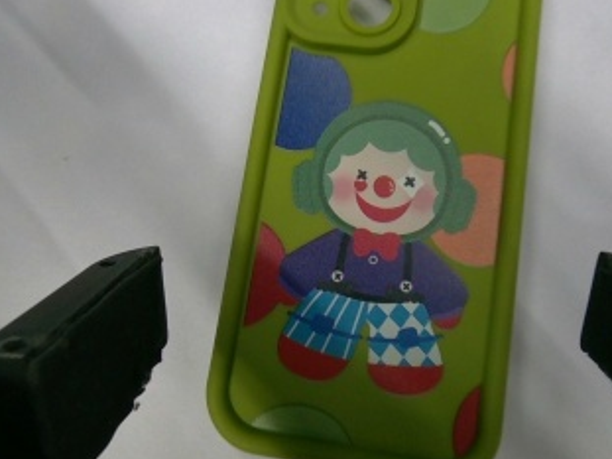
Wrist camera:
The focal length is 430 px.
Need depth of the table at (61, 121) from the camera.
14.2 cm
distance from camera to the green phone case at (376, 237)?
11.2 cm
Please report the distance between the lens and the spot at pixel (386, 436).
10.5 cm
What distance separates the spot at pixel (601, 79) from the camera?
12.1 cm
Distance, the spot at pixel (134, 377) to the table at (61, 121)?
10.2 cm
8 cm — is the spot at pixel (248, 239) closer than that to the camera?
nope
